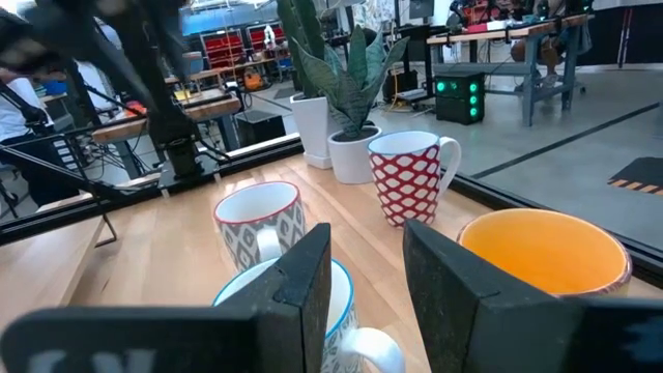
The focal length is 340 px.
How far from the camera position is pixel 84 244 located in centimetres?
45.2

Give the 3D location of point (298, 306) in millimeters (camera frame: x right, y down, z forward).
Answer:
(-5, 21, 59)

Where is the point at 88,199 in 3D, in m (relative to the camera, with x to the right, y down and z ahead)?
(-0.473, 0.027, 0.659)

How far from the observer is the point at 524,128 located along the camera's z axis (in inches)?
117.39

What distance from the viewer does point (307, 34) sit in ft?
1.983

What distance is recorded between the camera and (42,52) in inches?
9.91

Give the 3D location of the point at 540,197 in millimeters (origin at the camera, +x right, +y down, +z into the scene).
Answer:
(1216, 67, 1941)

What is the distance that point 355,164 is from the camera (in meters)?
0.555

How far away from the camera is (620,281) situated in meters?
0.162

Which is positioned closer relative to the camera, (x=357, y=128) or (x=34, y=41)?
(x=34, y=41)

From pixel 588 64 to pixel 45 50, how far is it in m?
5.209

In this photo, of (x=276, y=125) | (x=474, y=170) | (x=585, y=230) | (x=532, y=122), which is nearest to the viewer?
(x=585, y=230)

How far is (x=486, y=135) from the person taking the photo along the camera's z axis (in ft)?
9.931

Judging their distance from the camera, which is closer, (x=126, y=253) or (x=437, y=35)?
(x=126, y=253)

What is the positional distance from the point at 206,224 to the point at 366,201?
0.830ft

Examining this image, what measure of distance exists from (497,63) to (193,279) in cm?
350.7

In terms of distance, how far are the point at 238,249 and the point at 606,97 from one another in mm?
4210

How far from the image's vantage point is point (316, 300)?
7.4 centimetres

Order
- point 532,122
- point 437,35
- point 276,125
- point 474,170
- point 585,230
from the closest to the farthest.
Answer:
point 585,230, point 474,170, point 276,125, point 532,122, point 437,35

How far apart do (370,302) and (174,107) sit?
52.5 cm

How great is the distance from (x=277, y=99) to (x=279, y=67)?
73.2 cm

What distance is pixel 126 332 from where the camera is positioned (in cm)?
3.5
